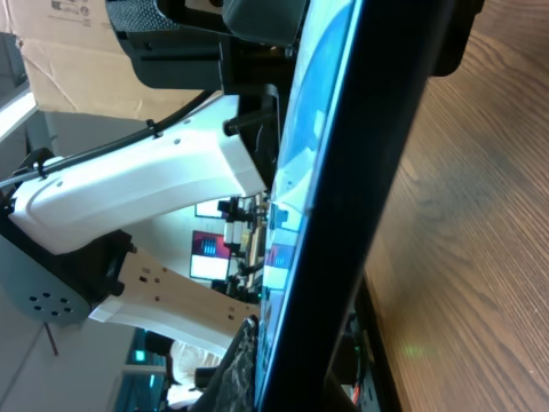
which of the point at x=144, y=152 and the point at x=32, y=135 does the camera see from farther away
The point at x=32, y=135.
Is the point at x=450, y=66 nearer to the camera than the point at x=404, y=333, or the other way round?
The point at x=450, y=66.
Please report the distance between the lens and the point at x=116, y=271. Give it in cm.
34.0 cm.
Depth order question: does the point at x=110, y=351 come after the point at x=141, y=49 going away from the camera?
Yep.
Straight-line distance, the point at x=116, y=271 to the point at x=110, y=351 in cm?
452.3 cm.
